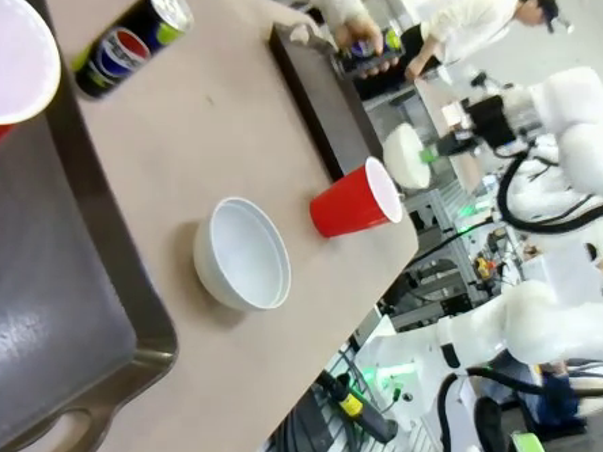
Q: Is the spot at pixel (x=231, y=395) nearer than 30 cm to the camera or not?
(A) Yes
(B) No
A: B
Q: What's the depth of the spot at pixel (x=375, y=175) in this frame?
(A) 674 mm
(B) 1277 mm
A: A
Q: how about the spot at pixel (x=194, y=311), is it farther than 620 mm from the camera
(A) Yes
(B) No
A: B
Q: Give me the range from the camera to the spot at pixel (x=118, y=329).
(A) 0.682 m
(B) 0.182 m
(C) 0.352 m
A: C
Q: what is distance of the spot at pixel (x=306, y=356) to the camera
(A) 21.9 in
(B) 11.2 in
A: A
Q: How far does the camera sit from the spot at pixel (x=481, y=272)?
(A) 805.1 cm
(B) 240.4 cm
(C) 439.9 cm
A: B
